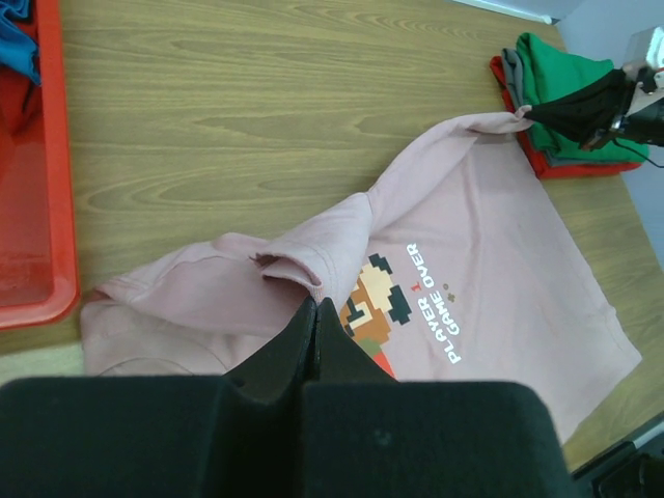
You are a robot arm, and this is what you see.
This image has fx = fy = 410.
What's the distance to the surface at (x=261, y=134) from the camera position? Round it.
Close to 44 centimetres.
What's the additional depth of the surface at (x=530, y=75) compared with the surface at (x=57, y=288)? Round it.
The gap is 36 centimetres.
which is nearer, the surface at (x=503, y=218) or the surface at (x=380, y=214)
The surface at (x=380, y=214), by the look of it.
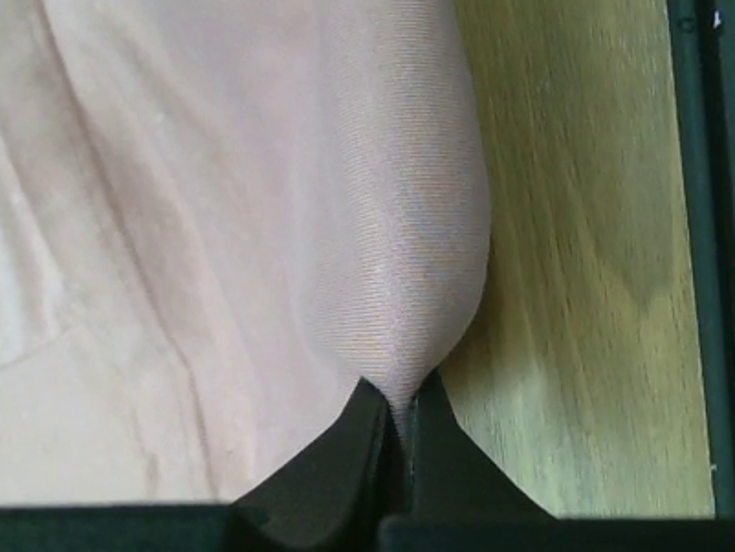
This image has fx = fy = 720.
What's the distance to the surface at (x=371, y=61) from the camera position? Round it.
Close to 13 centimetres.
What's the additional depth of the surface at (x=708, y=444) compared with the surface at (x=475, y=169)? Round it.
The gap is 7 centimetres.
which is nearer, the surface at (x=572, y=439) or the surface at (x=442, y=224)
The surface at (x=442, y=224), by the look of it.
